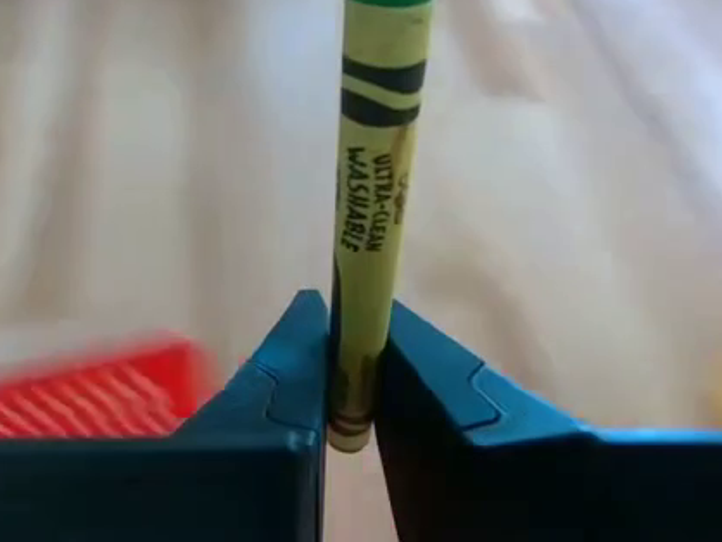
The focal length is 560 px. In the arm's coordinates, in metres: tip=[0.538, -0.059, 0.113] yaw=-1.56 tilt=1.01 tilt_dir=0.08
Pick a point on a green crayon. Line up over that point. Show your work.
Green crayon: at (372, 180)
Going straight down, the gripper lands at: (358, 326)
Gap right in the image: about 0.003 m
Gap up in the image: about -0.007 m (measured in the arm's xy plane; from this camera angle, the point appears above the landing spot)
Image right, in the arm's axes = (cos(yaw), sin(yaw)) = (cos(-1.56), sin(-1.56)) = (0.011, -1.000)
Image up, in the arm's axes = (-sin(yaw), cos(yaw)) = (1.000, 0.011)
Move = gap right * image right + gap up * image up = 0.003 * (0.011, -1.000) + (-0.007) * (1.000, 0.011) = (-0.007, -0.003) m
Target = tip + move = (0.538, -0.059) + (-0.007, -0.003) = (0.531, -0.062) m
Length of the move = sqrt((-0.007)^2 + (-0.003)^2) = 0.008 m
Lined up before moving (within 0.02 m)? 0.008 < 0.02, so yes
